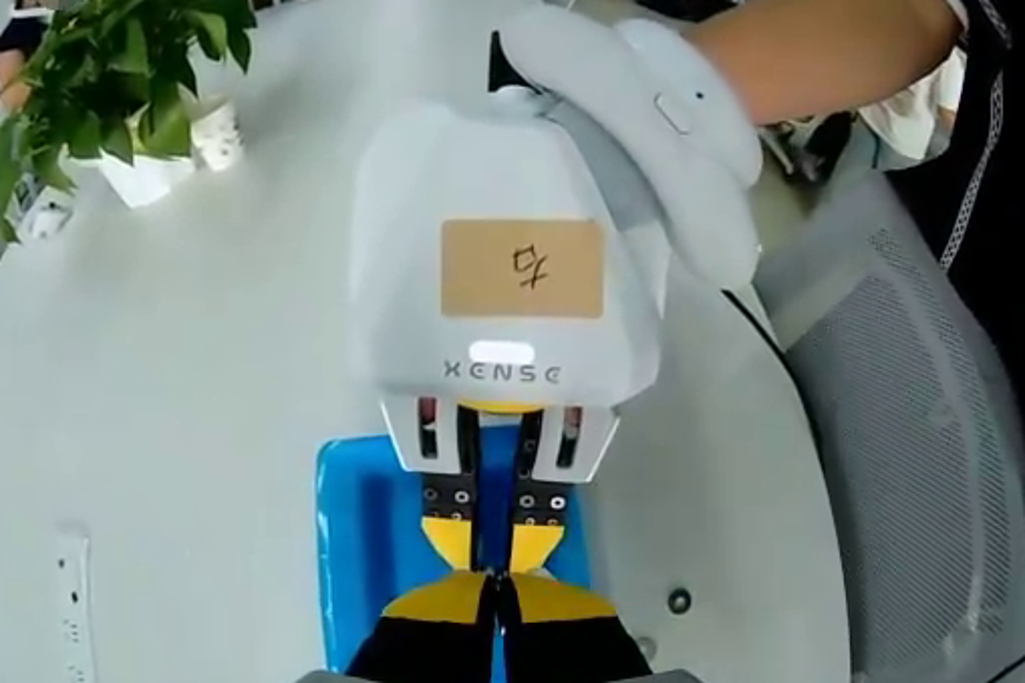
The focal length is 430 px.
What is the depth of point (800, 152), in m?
1.555
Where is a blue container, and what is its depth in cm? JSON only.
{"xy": [377, 557], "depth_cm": 21.6}
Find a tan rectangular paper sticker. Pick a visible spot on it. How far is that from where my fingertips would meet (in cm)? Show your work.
Where the fingertips would meet: pixel (507, 581), depth ~ 11.6 cm
Tan rectangular paper sticker: pixel (508, 268), depth ~ 6.4 cm
Ahead = object depth - fingertip depth = 6.4 - 11.6 = -5.2 cm
Right of the fingertips ~ -0.2 cm
Down from the fingertips ~ -7.6 cm
Total distance = sqrt(ahead**2 + right**2 + down**2) = sqrt((-5.2)**2 + (-0.2)**2 + (-7.6)**2) = 9.2 cm
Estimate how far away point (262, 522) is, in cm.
22.2
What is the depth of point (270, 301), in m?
0.293
